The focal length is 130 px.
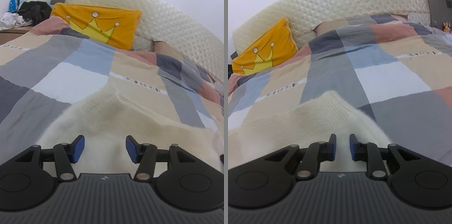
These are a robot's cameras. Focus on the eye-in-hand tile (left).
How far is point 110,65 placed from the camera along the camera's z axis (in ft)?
1.74

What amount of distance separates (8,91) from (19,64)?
154 millimetres

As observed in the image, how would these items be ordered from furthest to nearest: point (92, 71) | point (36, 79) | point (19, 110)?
point (92, 71) → point (36, 79) → point (19, 110)

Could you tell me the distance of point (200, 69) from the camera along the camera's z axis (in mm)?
946

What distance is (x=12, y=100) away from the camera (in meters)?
0.22

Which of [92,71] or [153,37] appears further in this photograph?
[153,37]

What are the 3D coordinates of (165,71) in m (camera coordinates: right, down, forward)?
(0.316, -0.233, 0.691)

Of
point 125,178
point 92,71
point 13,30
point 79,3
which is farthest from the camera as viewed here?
point 79,3

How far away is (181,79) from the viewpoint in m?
0.71

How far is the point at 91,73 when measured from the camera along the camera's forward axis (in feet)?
1.38

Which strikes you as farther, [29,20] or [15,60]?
[29,20]

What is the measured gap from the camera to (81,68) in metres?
0.42

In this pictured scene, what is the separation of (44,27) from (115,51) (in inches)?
18.66

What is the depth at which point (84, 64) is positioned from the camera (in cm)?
45.4

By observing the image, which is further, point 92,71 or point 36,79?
point 92,71

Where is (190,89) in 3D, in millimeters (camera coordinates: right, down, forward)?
(491, -138, 701)

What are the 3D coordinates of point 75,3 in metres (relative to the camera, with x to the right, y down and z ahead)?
(-0.300, -0.919, 0.781)

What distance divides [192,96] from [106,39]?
0.65 m

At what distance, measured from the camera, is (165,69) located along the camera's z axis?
2.300 feet

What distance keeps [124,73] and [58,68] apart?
0.26 metres

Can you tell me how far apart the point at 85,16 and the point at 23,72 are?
28.36 inches

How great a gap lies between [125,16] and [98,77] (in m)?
0.68

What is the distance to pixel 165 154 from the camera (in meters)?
0.09
